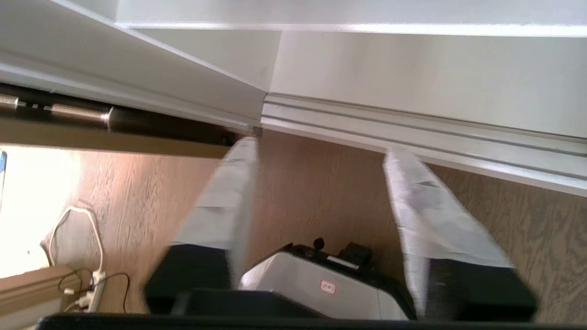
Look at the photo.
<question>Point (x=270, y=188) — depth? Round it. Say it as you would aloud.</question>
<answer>Ninety-two centimetres</answer>
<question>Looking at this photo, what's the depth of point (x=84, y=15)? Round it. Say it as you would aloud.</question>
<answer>Forty-three centimetres</answer>
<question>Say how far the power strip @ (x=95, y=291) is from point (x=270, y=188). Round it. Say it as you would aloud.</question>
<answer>One hundred thirty-one centimetres</answer>
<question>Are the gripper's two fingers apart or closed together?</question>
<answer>The two fingers are apart.</answer>
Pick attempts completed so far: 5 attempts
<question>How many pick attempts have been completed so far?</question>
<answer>Five pick attempts have been completed so far.</answer>
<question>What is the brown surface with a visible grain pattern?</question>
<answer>It is a wood-look floor.</answer>
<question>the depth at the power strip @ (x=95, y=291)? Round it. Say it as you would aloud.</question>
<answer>One hundred fifty-six centimetres</answer>
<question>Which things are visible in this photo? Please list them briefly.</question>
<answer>Gripper fingers, wooden floor, white baseboard, cables, grey device</answer>
